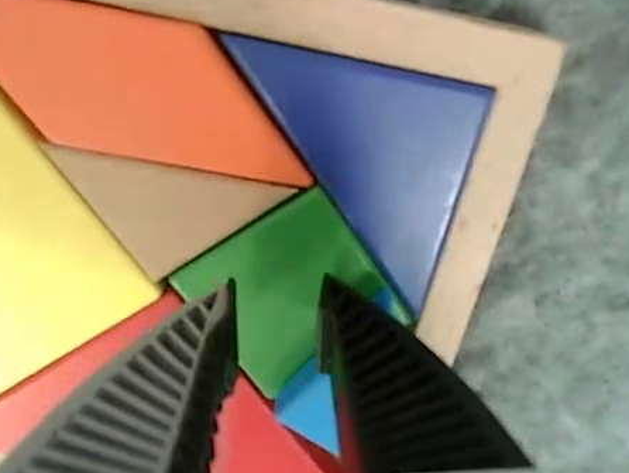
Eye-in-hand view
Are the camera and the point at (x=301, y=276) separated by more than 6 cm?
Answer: yes
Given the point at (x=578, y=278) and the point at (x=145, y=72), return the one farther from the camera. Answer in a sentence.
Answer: As for the point at (x=578, y=278) and the point at (x=145, y=72), the farther away is the point at (x=578, y=278).
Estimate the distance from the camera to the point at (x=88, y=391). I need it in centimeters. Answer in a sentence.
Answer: The depth of the point at (x=88, y=391) is 9.2 cm.
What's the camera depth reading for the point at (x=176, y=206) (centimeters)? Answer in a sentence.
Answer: The camera is separated from the point at (x=176, y=206) by 11.4 cm.
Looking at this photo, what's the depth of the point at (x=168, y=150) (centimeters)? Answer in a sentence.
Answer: The point at (x=168, y=150) is at a depth of 10.9 cm.
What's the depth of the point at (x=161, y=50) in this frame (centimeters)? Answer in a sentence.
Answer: The depth at the point at (x=161, y=50) is 10.2 cm.
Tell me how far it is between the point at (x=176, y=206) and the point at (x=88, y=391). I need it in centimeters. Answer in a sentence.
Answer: The real-world distance between the point at (x=176, y=206) and the point at (x=88, y=391) is approximately 3.6 cm.
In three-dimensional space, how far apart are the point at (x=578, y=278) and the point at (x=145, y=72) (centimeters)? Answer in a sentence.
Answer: The straight-line distance between the point at (x=578, y=278) and the point at (x=145, y=72) is 9.3 cm.
